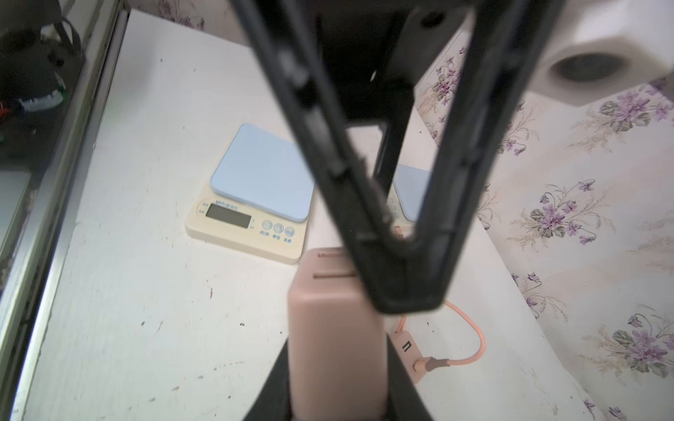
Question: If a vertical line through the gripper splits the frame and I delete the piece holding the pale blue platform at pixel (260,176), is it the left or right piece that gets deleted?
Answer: Left.

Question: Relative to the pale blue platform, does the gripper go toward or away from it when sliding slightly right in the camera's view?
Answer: Away from.

